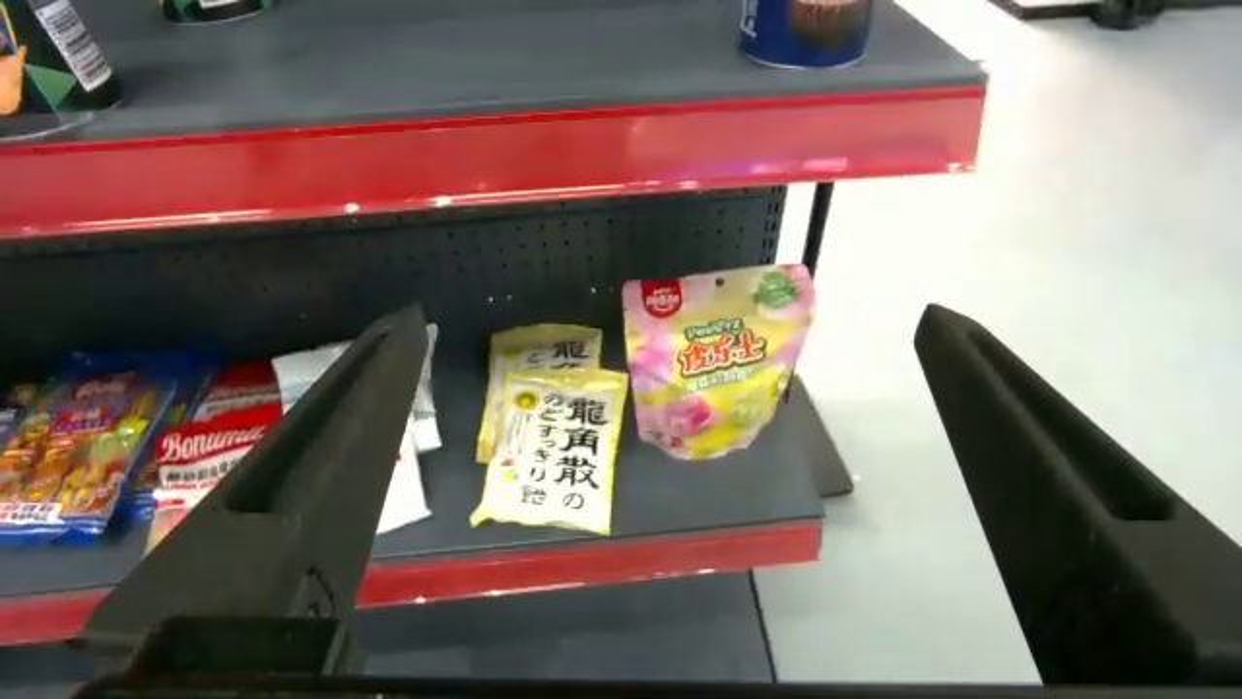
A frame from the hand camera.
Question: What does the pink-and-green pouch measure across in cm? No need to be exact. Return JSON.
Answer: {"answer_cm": 16}

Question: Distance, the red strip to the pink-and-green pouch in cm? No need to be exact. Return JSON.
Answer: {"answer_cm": 32}

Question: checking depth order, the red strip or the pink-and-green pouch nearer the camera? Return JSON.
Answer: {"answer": "red strip"}

